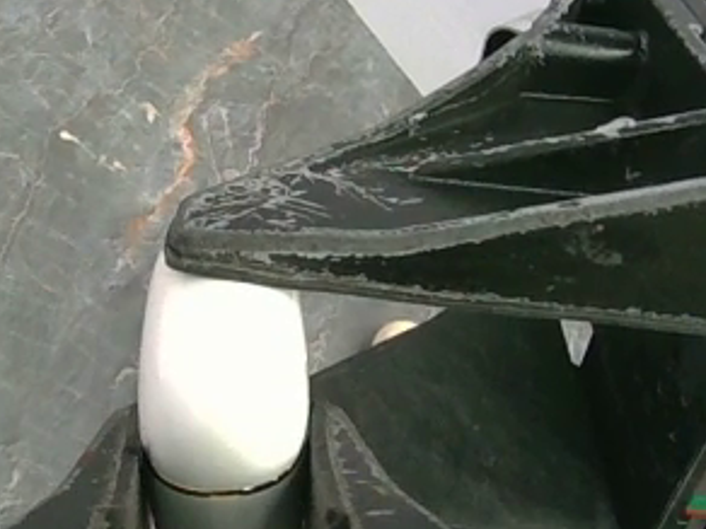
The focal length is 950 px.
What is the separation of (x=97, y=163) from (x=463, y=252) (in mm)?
298

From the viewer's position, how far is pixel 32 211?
1.191 feet

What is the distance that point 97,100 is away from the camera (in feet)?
1.351

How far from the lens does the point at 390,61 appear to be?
564mm

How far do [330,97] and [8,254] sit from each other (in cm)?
21.9

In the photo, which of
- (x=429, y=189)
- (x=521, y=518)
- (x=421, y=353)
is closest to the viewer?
(x=429, y=189)

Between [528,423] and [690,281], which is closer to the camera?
[690,281]

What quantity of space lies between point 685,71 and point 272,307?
78 millimetres

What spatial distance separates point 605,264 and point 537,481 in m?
0.057

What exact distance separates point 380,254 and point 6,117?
0.297 meters

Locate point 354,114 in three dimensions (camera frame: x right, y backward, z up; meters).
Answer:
(-0.001, -0.518, 0.080)

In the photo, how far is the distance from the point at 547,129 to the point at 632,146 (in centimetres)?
2.5

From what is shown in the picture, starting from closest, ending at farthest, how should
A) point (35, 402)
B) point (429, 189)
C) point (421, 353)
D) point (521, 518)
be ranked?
point (429, 189) < point (521, 518) < point (421, 353) < point (35, 402)

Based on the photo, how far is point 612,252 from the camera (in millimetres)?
127

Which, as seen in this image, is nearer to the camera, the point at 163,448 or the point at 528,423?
the point at 163,448

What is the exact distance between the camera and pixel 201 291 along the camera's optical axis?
0.124 m

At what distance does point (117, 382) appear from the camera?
1.148 feet

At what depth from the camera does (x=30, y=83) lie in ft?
1.290

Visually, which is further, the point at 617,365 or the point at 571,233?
the point at 617,365

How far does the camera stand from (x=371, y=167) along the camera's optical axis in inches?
5.78

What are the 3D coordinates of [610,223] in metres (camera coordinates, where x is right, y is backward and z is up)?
(0.032, -0.124, 0.005)

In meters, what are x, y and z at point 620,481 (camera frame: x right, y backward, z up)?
(0.046, -0.170, -0.038)

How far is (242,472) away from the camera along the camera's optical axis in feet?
0.382
